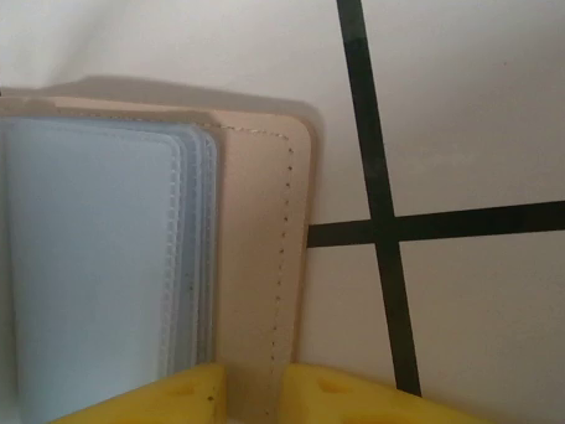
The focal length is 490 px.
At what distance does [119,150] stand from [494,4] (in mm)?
68

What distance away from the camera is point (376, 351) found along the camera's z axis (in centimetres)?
8.2

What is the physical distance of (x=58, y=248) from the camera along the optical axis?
0.107 metres

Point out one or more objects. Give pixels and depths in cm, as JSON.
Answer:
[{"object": "card holder", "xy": [268, 215], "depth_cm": 8.4}]

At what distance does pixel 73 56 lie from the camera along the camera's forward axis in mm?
108

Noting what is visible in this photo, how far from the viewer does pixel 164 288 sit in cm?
9.2

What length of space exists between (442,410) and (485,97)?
0.044m

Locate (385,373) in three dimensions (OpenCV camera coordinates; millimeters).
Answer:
(17, 27, 82)

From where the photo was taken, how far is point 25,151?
10.9cm

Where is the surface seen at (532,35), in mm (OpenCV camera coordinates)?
(32, -23, 65)

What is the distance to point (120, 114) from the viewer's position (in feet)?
0.335

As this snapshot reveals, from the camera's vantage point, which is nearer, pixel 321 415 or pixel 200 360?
pixel 321 415

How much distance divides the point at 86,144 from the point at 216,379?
2.13 inches

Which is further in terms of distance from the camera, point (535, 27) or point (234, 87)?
point (234, 87)

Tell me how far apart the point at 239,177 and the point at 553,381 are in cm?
5.5

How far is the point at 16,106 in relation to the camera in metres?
0.119

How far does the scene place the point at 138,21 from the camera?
97 millimetres
